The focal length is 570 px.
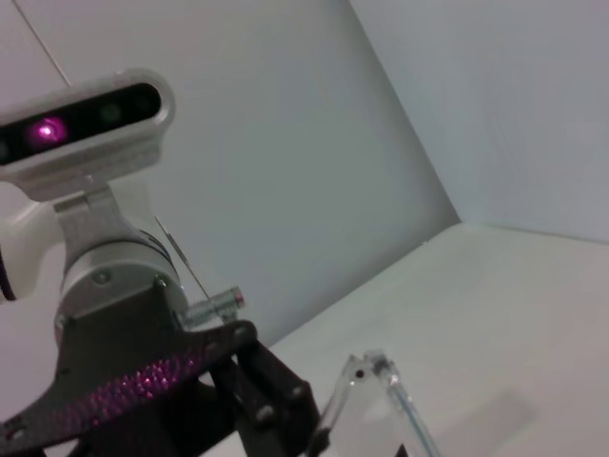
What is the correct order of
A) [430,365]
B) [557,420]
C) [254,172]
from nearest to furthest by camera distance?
1. [557,420]
2. [430,365]
3. [254,172]

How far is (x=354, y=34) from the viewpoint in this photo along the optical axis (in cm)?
69.4

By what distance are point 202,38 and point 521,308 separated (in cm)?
43.5

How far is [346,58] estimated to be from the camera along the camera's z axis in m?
0.70

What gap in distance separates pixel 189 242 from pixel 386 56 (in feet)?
1.04

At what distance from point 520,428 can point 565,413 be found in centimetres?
3.2

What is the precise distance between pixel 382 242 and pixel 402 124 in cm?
15.5

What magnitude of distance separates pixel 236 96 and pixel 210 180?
0.10m

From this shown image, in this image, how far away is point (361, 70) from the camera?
2.314 feet

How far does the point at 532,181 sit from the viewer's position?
0.60 metres

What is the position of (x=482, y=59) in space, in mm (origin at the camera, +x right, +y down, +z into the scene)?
(163, -162, 550)

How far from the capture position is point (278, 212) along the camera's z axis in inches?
27.59

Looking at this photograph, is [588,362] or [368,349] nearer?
[588,362]

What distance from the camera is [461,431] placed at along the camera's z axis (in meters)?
0.43

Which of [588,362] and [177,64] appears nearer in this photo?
[588,362]

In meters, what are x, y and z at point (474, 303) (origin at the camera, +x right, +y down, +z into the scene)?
(0.164, 0.074, 0.581)

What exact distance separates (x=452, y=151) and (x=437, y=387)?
0.30 m

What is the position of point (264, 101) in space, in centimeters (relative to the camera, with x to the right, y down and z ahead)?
(-5.5, -15.0, 67.1)

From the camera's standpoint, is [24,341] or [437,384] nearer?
[437,384]

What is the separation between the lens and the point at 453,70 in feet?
1.96

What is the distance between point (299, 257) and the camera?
720 millimetres

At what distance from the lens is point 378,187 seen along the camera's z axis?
741mm

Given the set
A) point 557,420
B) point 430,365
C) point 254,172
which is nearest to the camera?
point 557,420
